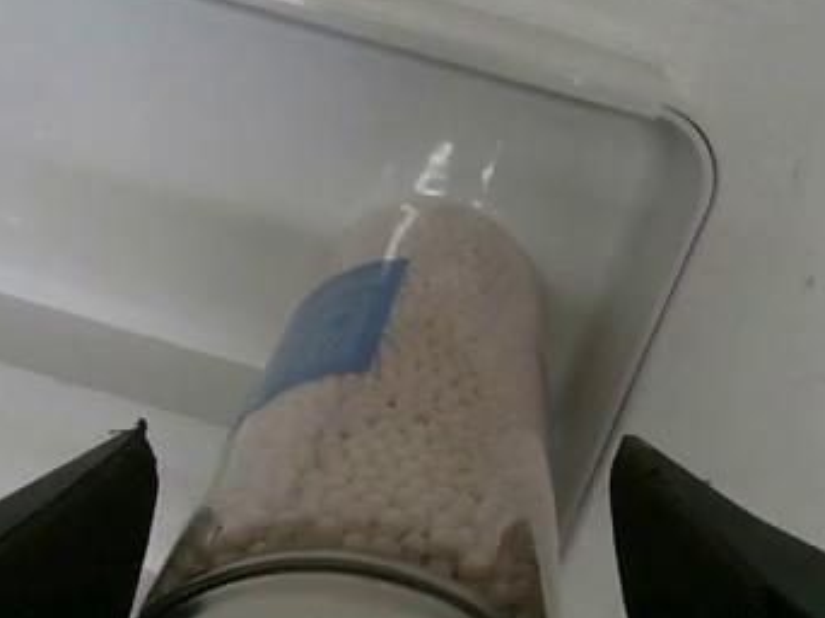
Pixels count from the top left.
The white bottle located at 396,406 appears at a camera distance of 5.7 inches.
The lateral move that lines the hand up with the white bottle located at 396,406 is 0.1 inches to the right.
